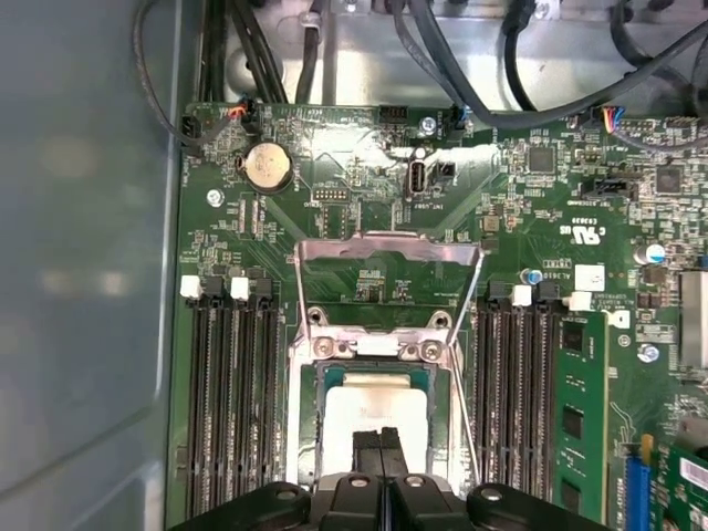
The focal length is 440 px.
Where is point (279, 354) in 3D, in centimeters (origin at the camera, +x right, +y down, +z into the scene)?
(-3.2, 3.7, 19.2)

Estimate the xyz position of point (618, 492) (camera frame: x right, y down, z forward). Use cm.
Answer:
(11.8, 9.8, 19.1)

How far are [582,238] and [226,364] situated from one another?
0.167 meters

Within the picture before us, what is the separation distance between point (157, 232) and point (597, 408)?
18.6cm

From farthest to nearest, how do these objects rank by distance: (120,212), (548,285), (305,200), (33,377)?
1. (305,200)
2. (548,285)
3. (120,212)
4. (33,377)

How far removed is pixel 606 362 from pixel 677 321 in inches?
2.42

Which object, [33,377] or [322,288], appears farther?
[322,288]

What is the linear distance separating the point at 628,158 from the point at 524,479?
0.493 feet

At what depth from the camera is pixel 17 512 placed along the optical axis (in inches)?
4.28

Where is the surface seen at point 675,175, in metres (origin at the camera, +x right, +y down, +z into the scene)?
(0.147, -0.043, 0.197)

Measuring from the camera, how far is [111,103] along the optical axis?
0.144 meters

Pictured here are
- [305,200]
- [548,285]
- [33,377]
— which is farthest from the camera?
[305,200]

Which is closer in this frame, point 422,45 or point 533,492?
point 422,45

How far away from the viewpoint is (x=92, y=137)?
0.134 meters

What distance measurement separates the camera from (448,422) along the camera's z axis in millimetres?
190

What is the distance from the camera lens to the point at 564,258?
19.5cm

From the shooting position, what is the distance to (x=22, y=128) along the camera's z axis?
104 mm

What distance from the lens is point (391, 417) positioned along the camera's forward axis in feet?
0.601

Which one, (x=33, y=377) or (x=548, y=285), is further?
(x=548, y=285)

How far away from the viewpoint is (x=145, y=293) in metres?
0.173

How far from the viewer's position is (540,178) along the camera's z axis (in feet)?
0.647

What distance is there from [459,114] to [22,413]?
17.6 cm

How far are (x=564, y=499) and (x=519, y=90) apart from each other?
0.179m
